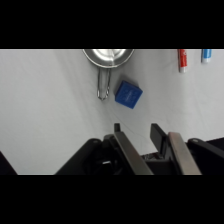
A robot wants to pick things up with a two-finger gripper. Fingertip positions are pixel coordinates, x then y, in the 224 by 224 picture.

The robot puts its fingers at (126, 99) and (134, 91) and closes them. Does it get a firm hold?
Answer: No

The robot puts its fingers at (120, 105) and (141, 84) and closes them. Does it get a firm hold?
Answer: Yes

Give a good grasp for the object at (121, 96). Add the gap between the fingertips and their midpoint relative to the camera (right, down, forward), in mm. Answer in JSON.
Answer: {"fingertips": [[112, 93], [142, 94]], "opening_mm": 89, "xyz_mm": [44, -57, 351]}

